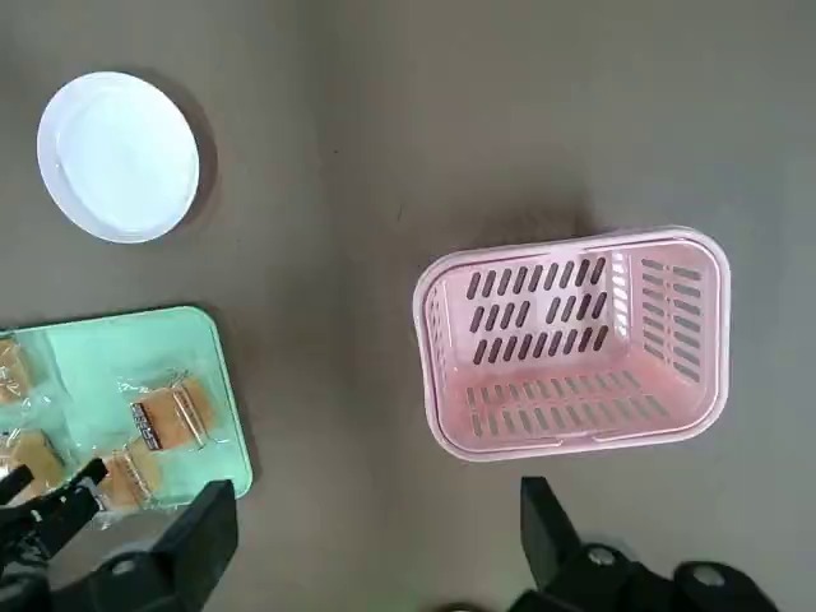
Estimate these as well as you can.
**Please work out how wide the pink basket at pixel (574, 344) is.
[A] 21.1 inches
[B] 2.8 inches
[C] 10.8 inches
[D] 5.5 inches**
C

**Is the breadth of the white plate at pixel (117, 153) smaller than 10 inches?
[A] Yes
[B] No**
A

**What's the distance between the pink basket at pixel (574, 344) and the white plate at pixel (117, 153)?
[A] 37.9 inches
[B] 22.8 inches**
B

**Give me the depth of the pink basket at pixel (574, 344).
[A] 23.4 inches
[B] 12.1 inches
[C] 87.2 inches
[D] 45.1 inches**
A

